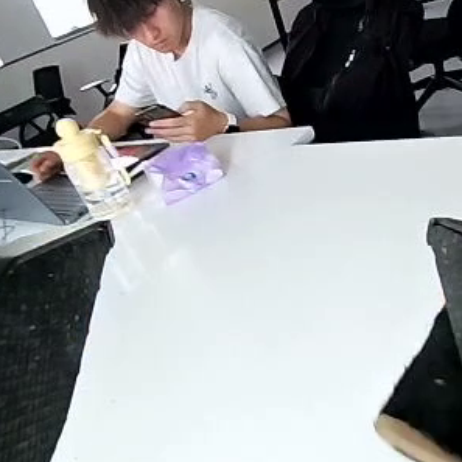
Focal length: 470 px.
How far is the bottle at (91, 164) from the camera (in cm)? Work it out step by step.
Physical size ≈ 17.5 cm
Edge pixels: (66, 118), (118, 212)
Size in pixels = √((118 − 66)² + (212 − 118)²) = 107 px
Distance = focal length × physical size ÷ size in pixels = 470 × 17.5 ÷ 107 = 76.9 cm
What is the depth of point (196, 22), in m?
1.14
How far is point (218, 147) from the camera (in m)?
0.95
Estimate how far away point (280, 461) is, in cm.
34.9
